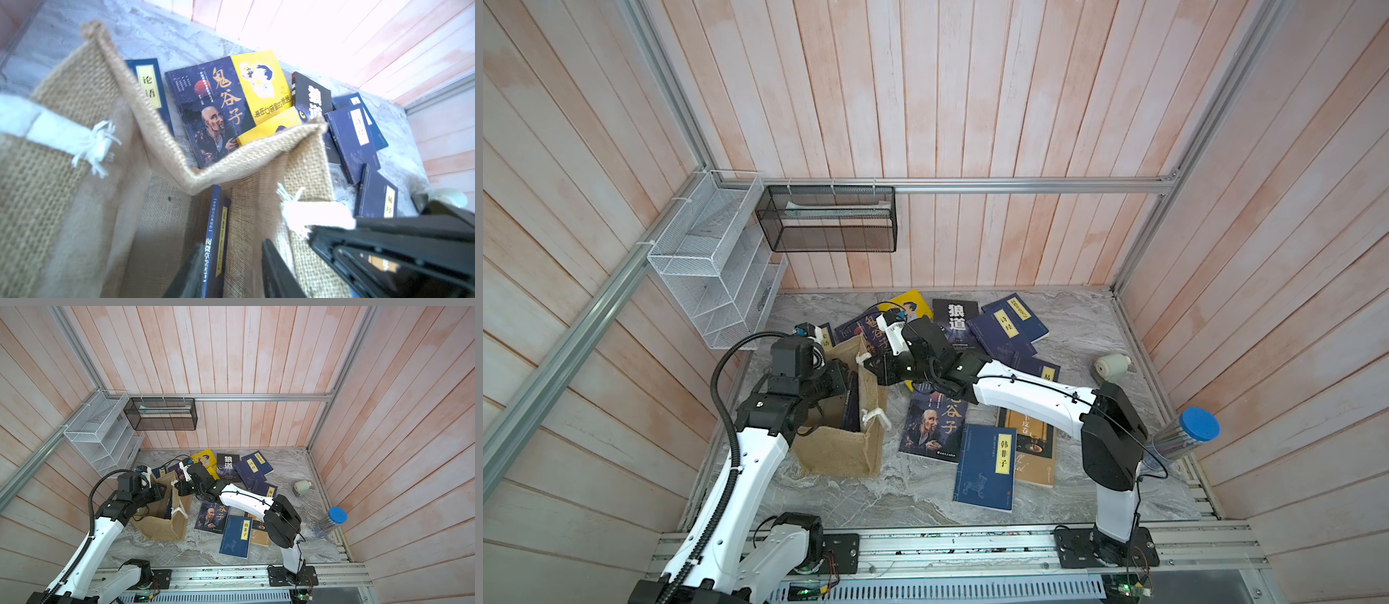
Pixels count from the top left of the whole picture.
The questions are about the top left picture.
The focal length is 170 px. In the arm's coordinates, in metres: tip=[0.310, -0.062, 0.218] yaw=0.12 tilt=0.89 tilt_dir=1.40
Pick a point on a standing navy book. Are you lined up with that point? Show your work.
Standing navy book: at (215, 232)
Where the gripper would land if lowered straight down: (192, 231)
Gap right in the image: about 0.007 m
Gap up in the image: about 0.004 m
Image right, in the arm's axes = (cos(yaw), sin(yaw)) = (cos(0.12), sin(0.12)) = (0.993, 0.120)
Image up, in the arm's axes = (-sin(yaw), cos(yaw)) = (-0.120, 0.993)
Move = gap right * image right + gap up * image up = 0.007 * (0.993, 0.120) + 0.004 * (-0.120, 0.993) = (0.006, 0.005) m
Goal = tip + move = (0.310, -0.062) + (0.006, 0.005) = (0.316, -0.057) m
Length of the move = sqrt(0.006^2 + 0.005^2) = 0.008 m
Lined up (within 0.02 m)? 0.008 < 0.02, so yes
